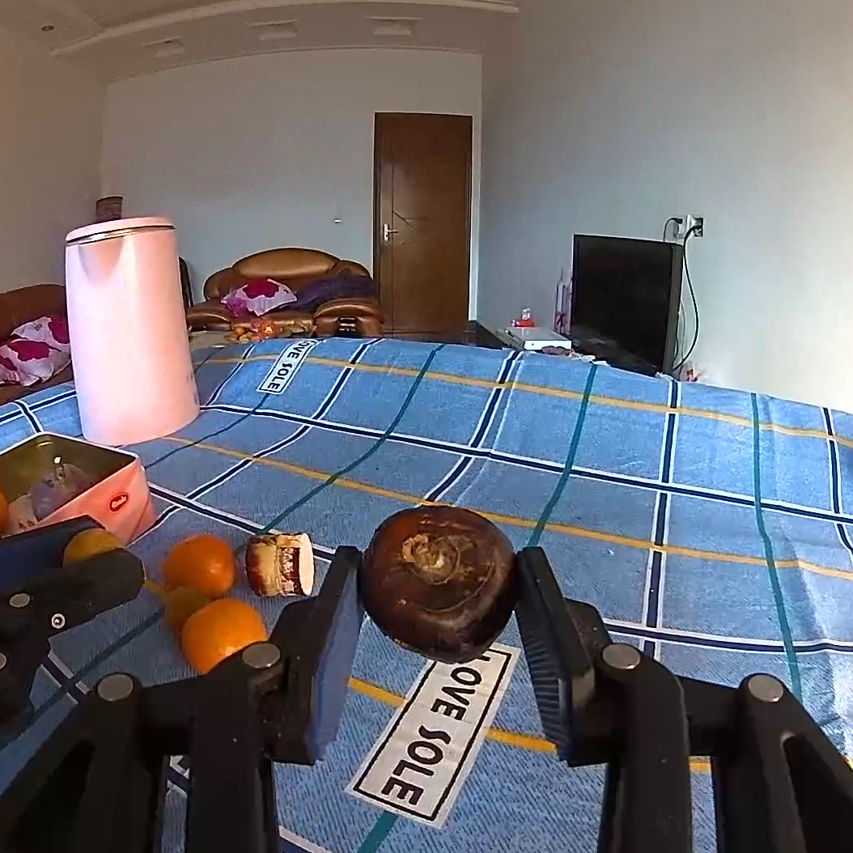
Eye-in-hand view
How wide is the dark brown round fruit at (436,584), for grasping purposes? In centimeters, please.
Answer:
The dark brown round fruit at (436,584): about 3.6 cm.
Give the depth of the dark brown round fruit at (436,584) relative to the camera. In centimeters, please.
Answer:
10.6 cm, roughly.
